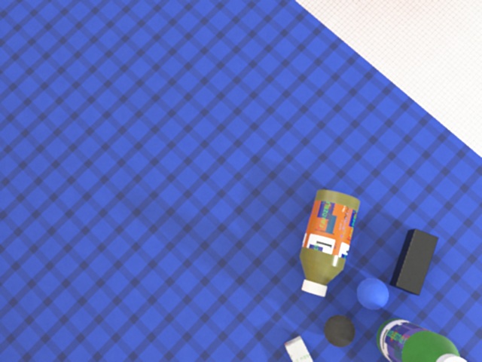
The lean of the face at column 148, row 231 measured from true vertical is 90°.
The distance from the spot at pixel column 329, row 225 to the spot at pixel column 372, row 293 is 10 cm.
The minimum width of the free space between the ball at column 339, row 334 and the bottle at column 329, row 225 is 3 cm.
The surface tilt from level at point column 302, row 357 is 0°.
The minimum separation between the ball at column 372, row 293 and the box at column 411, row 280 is 1 cm.
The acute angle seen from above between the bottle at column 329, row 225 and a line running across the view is 73°.
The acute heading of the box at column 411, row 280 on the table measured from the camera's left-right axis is 68°.
